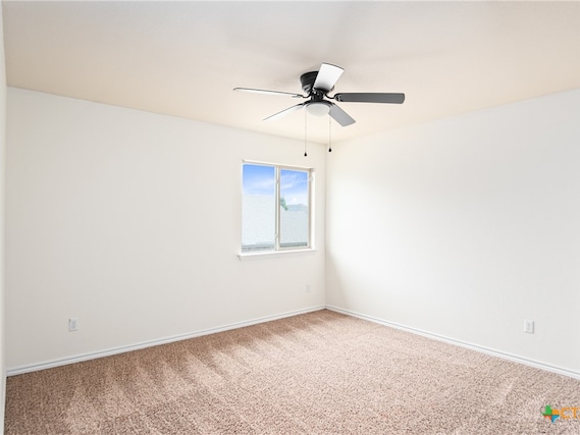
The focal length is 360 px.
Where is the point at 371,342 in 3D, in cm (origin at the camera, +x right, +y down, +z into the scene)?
(86, 133, 380)

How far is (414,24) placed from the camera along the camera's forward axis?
197cm

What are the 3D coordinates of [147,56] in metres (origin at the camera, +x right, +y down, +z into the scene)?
(-0.94, -1.07, 2.43)

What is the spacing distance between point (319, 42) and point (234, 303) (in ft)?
10.2

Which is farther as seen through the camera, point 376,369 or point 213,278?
point 213,278

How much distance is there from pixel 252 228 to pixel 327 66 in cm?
280

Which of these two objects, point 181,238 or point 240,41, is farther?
point 181,238

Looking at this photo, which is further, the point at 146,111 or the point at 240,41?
the point at 146,111

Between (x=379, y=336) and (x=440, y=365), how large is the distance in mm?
878

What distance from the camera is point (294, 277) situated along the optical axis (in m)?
4.91

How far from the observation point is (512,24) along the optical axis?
1938mm

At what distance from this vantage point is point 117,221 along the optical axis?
357 centimetres

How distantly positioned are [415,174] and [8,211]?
3.91 m

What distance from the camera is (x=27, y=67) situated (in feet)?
8.66

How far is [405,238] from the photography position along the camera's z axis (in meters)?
4.23

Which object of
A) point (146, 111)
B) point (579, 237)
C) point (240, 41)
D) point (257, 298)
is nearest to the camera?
point (240, 41)

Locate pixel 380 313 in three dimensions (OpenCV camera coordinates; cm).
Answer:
(114, 120, 450)

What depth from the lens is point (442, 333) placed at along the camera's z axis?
385cm

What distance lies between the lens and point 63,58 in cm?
248

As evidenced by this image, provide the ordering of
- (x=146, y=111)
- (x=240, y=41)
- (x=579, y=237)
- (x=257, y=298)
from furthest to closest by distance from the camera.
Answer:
(x=257, y=298)
(x=146, y=111)
(x=579, y=237)
(x=240, y=41)

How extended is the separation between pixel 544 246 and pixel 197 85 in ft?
10.7

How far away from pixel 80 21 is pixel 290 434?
104 inches

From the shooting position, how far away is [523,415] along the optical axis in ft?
7.79
